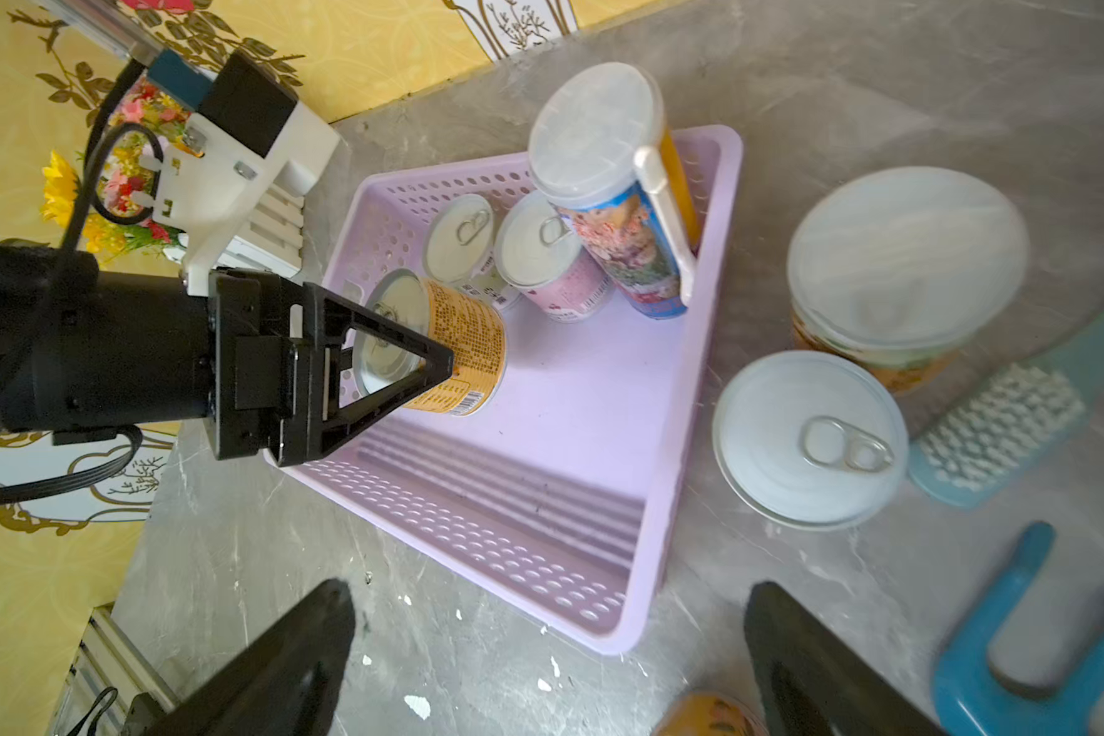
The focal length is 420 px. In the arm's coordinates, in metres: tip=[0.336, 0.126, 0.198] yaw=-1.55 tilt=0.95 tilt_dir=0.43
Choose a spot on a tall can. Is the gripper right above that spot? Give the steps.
Tall can: pixel (628, 246)
Spot straight below the gripper: (664, 574)
Offset right in the picture ≈ 0.003 m
Offset up in the picture ≈ 0.145 m
Picture right, in the arm's axes = (cos(yaw), sin(yaw)) = (cos(-1.55), sin(-1.55)) = (0.021, -1.000)
Picture up, in the arm's axes = (-sin(yaw), cos(yaw)) = (1.000, 0.021)
Move = offset right × picture right + offset up × picture up = 0.003 × (0.021, -1.000) + 0.145 × (1.000, 0.021) = (0.145, 0.000) m
Target = tip + move = (0.336, 0.126) + (0.145, 0.000) = (0.481, 0.126) m
Distance to move = √(0.145² + 0.000²) = 0.145 m
Lined up (within 0.02 m)? 0.145 ≥ 0.02, so no
